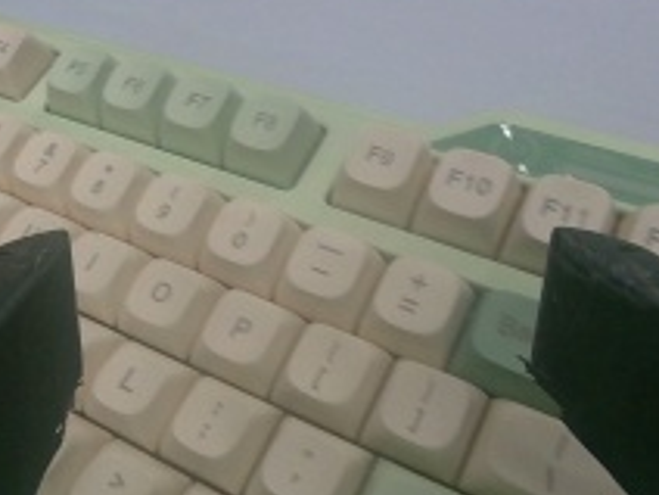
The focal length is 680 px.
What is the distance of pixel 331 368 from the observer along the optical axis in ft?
0.41

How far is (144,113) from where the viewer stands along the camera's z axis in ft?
0.53

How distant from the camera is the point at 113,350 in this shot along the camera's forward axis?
13.1 cm

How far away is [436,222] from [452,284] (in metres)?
0.02

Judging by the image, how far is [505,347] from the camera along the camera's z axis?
121 mm

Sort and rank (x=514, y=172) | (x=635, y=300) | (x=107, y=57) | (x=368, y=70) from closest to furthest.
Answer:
(x=635, y=300) → (x=514, y=172) → (x=107, y=57) → (x=368, y=70)

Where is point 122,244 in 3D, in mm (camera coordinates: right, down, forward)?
(-45, -1, 143)

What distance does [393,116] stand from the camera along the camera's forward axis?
0.20 meters

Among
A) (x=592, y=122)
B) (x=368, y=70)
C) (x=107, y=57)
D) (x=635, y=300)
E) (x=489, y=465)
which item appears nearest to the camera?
(x=635, y=300)

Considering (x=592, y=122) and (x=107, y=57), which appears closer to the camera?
(x=107, y=57)

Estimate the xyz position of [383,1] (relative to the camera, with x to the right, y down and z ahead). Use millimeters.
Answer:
(18, -84, 238)

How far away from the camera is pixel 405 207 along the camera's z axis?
141 millimetres

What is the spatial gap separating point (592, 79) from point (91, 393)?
0.546ft

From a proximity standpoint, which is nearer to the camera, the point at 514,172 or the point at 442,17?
the point at 514,172

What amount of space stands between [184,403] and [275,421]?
17 millimetres

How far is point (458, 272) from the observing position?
5.36 inches

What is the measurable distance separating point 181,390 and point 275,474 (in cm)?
2.5

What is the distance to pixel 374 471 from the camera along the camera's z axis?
114mm

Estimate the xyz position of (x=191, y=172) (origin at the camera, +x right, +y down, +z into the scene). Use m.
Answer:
(-0.033, -0.017, 0.158)

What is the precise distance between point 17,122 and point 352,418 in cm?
11.1

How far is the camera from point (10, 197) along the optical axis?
155mm

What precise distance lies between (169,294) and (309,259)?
0.03 metres

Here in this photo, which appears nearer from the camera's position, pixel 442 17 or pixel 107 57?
pixel 107 57
